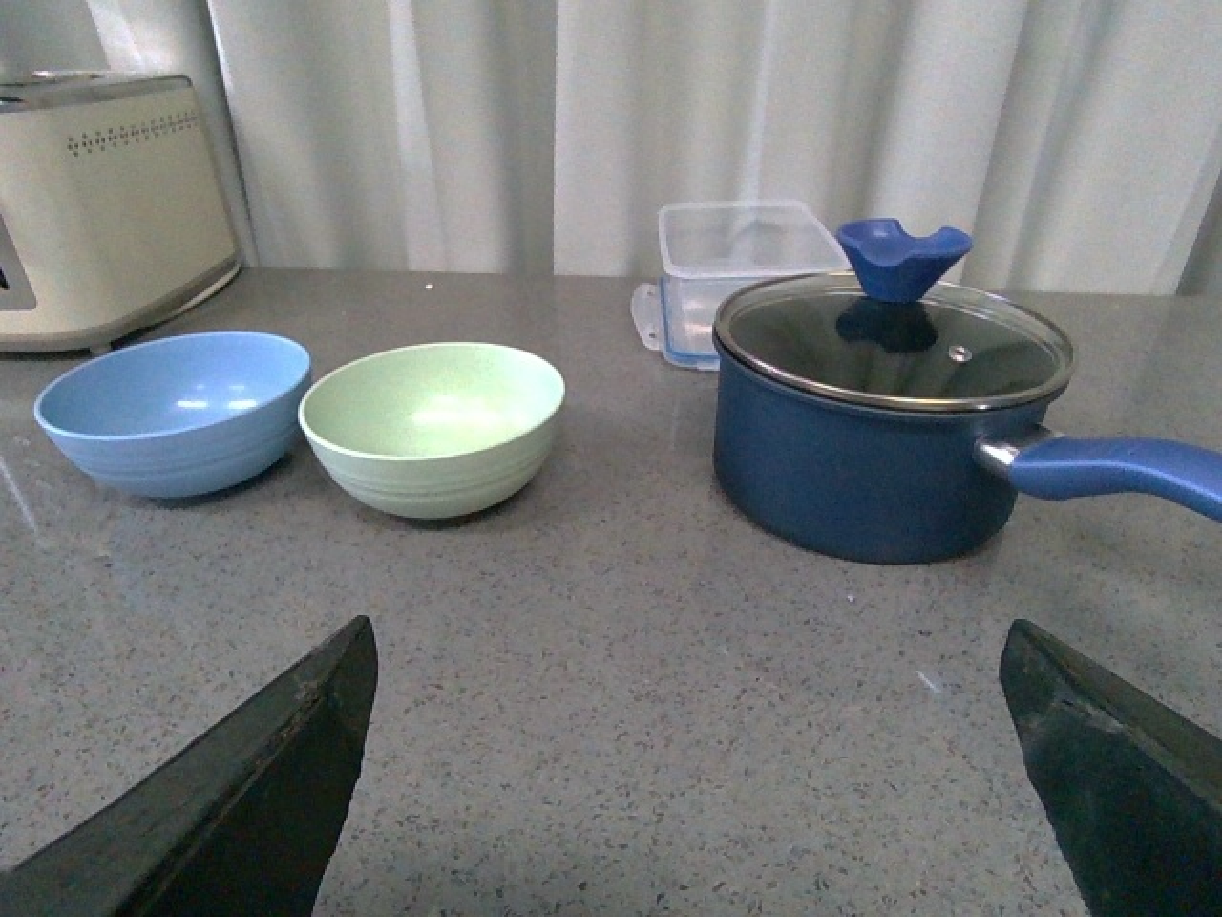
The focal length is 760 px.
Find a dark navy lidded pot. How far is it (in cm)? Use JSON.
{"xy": [890, 411], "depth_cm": 31.1}
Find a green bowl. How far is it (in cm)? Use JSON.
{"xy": [434, 426], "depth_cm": 44.8}
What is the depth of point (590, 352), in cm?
58.5
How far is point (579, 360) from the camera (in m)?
0.571
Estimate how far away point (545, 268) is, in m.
0.773
